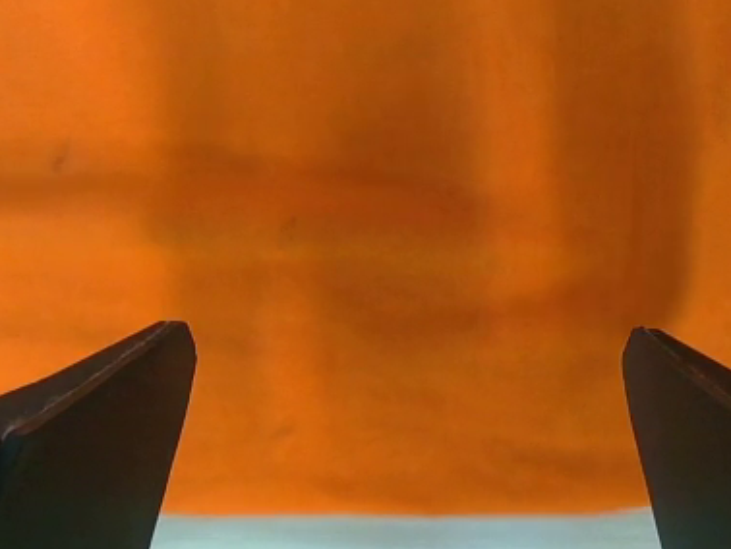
What is the projected distance from the fingertips to the orange cloth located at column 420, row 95 along the approach direction?
A. 10 mm B. 81 mm C. 20 mm D. 40 mm
D.

side-to-side offset of the orange cloth from fingertips
Measure in mm.
3 mm to the right.

